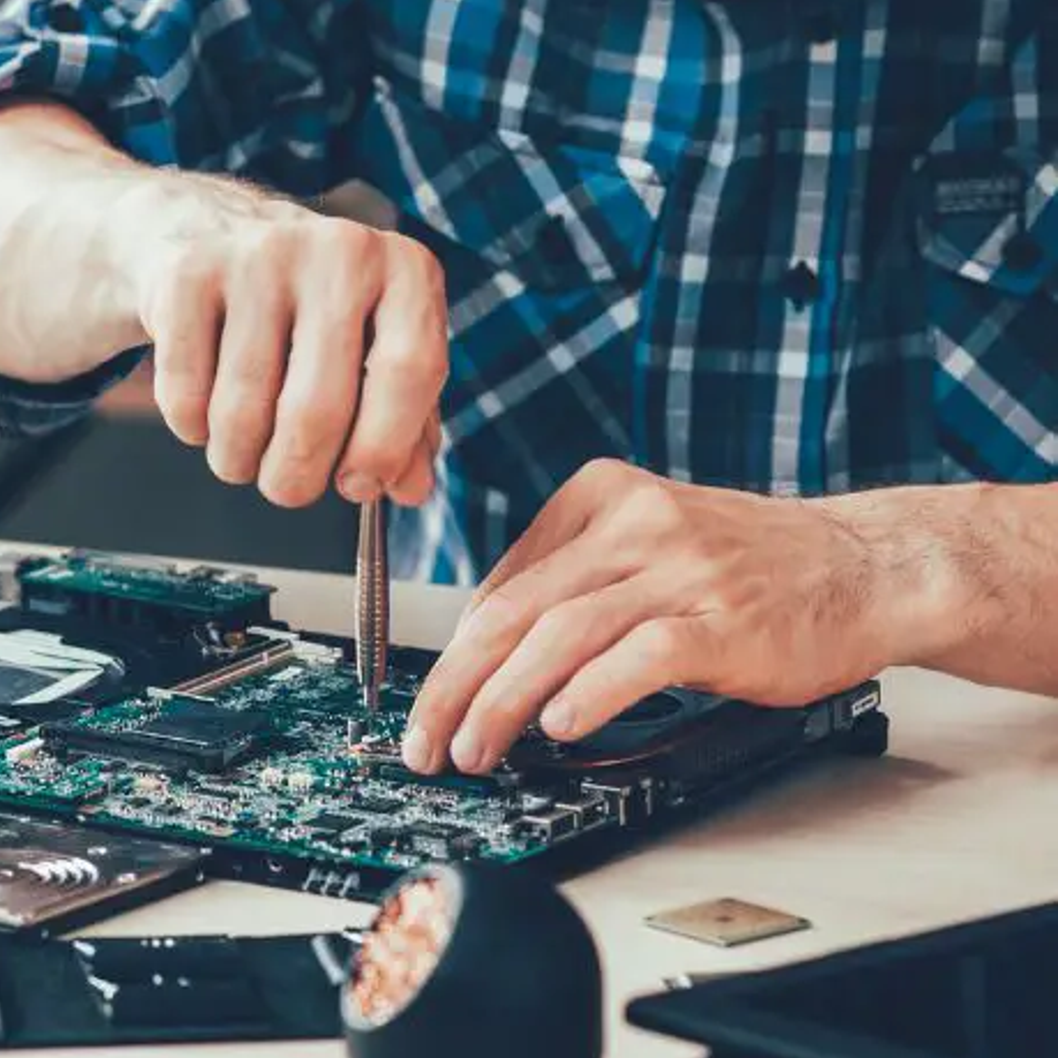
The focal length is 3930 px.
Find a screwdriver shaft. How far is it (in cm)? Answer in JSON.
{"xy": [372, 605], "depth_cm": 112.5}
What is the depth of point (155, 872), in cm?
104.2
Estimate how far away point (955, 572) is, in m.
1.190
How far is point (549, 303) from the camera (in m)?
1.484
